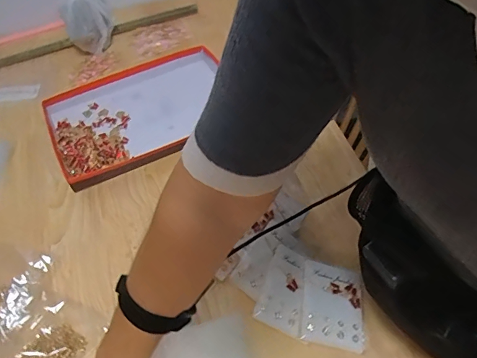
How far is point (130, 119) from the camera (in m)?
0.739
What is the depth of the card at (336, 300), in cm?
53.3
